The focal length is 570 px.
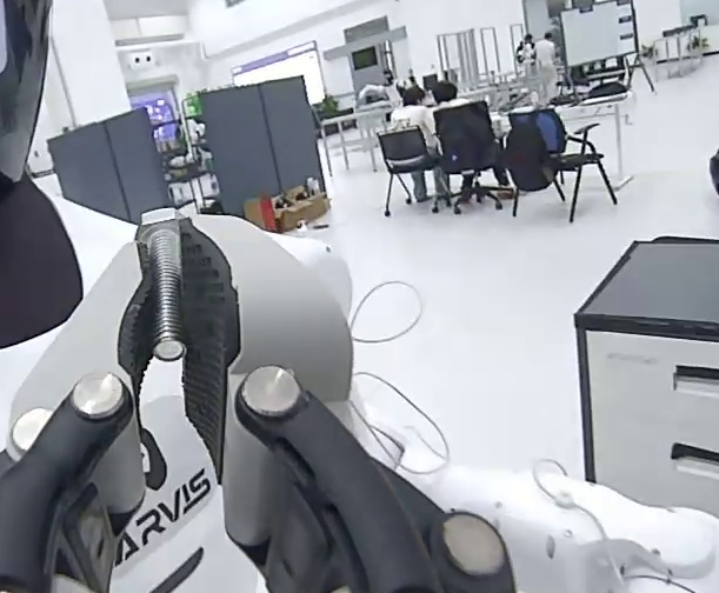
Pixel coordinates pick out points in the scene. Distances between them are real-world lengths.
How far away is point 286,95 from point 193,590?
4.208m

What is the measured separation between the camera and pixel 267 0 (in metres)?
6.309

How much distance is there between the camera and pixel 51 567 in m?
0.062

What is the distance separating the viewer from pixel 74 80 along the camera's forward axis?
4167 millimetres

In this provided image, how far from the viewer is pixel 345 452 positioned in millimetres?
82

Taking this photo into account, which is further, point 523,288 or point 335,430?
point 523,288

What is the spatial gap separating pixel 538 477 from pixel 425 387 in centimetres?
198.2

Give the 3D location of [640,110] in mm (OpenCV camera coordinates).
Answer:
(2329, -1577, 5206)

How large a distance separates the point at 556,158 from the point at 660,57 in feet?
10.794

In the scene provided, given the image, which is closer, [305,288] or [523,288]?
[305,288]

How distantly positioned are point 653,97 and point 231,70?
419.2cm

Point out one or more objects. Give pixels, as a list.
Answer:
- threaded metal bolt (166, 293)

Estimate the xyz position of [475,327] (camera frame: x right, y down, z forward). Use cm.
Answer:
(52.6, 14.5, 291.7)

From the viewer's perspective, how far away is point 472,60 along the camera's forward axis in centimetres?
621.5

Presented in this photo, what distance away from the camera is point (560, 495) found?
0.535 meters

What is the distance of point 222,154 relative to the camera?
13.286 feet

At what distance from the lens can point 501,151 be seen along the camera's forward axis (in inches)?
144.23

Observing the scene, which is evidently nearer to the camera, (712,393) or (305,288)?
(305,288)
